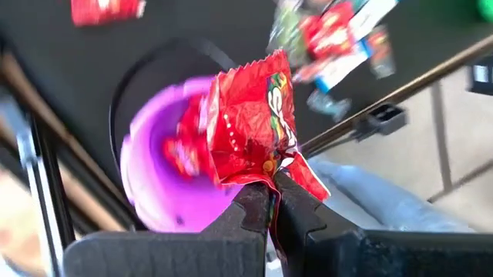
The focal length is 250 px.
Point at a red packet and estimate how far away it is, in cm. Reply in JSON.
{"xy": [93, 11], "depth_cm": 27.4}
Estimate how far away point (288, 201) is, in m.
0.07
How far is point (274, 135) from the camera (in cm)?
10.1
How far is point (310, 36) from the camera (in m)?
0.34
